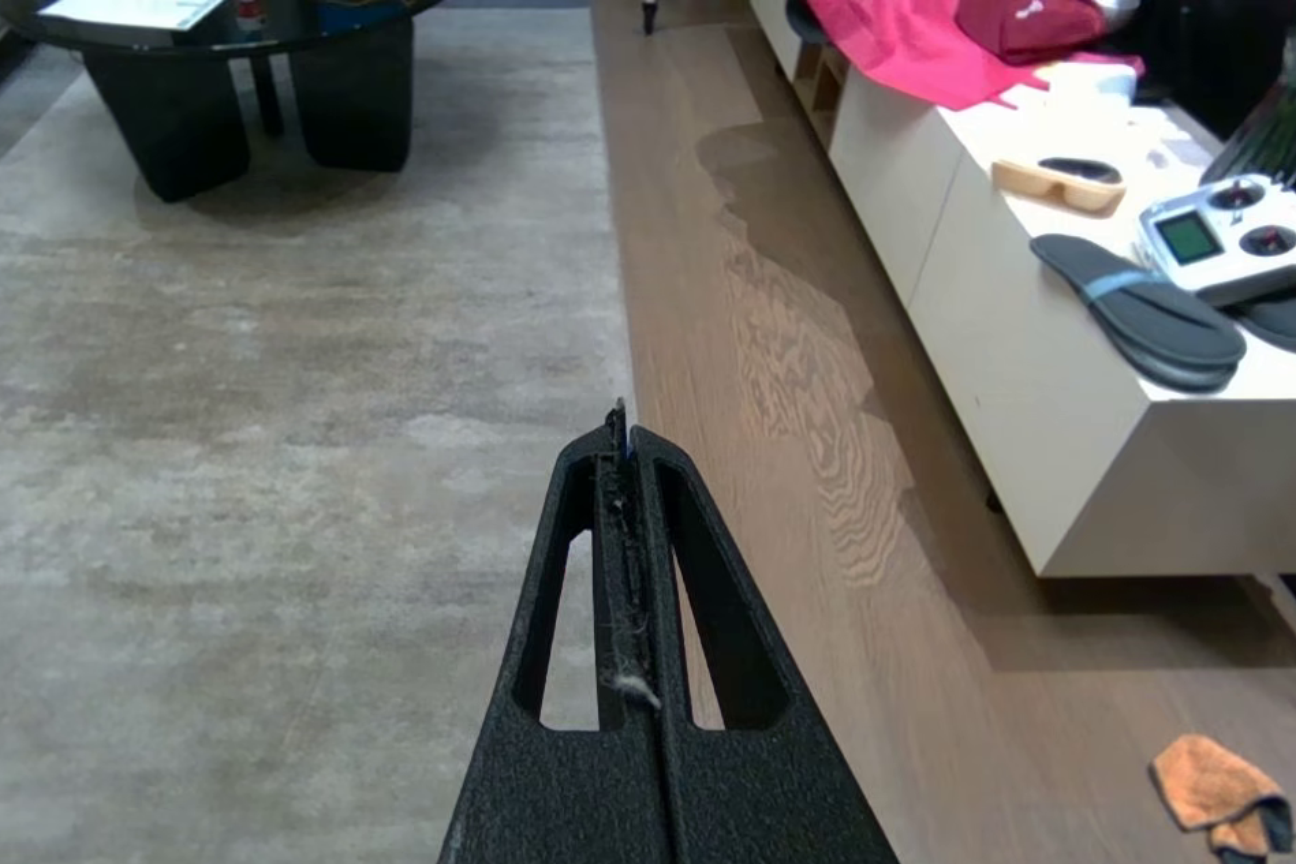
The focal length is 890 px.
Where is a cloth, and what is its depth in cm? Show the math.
Pixel: (1221, 793)
Edges: (1208, 836), (1267, 776)
Size in pixels = sqrt((1267 - 1208)**2 + (836 - 776)**2) = 84 px
Real size ~ 9.3 cm
Distance from the camera = focal length * real size / size in pixels = 890 * 9.3 / 84 = 98.5 cm
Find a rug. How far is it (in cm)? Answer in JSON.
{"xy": [99, 564], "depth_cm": 124.7}
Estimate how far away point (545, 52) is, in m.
2.448
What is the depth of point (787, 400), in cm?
149.6
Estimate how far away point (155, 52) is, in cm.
151.1
